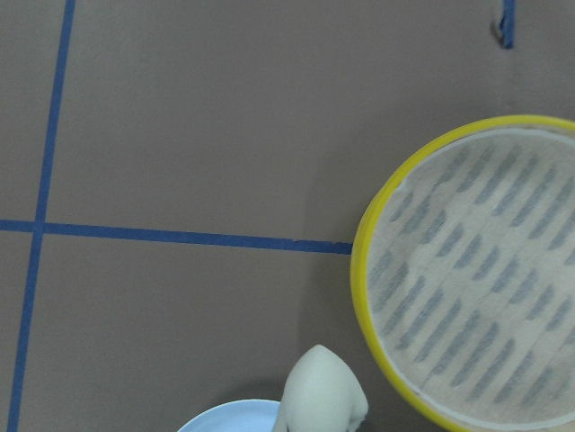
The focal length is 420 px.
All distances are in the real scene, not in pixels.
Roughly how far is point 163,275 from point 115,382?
0.337 feet

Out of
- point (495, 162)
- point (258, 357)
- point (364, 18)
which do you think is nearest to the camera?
point (495, 162)

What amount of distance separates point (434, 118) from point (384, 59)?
0.230 feet

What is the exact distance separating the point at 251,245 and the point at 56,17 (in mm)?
296

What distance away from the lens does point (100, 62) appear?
0.400 m

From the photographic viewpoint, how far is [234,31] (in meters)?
0.394

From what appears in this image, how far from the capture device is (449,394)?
1.031 feet

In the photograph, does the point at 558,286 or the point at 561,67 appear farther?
the point at 561,67

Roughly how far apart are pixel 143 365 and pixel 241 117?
239 millimetres

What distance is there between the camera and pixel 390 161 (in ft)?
1.221

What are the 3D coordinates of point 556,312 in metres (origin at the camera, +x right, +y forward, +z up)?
(0.204, 0.316, -0.071)

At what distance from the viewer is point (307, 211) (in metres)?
0.373

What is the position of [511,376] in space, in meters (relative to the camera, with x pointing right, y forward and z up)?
(0.169, 0.314, -0.119)

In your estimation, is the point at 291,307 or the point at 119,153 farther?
the point at 119,153

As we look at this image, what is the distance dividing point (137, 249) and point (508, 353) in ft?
1.047

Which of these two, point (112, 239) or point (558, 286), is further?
point (112, 239)

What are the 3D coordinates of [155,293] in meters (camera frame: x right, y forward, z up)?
(-0.119, 0.375, -0.068)

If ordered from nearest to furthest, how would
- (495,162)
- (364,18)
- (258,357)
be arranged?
(495,162) < (258,357) < (364,18)

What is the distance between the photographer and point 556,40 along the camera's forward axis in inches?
14.68

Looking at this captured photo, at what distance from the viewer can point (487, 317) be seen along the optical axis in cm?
32.1

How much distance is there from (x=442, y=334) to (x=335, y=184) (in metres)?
0.151

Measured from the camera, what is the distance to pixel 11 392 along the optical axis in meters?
0.376

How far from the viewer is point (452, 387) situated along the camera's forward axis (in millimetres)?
316
